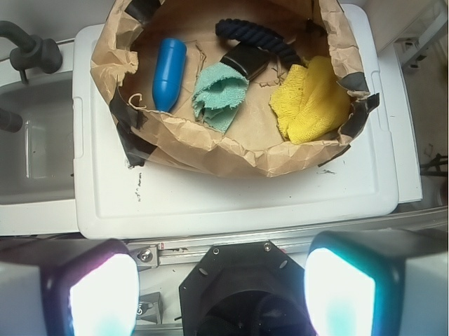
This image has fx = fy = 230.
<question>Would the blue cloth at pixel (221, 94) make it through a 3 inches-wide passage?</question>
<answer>yes</answer>
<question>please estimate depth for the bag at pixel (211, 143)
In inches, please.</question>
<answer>Roughly 7.1 inches.</answer>
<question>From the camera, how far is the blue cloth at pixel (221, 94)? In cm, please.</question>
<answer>Approximately 26.6 centimetres.</answer>
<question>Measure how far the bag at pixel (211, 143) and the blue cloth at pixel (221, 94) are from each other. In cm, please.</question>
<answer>The distance is about 11.0 centimetres.</answer>
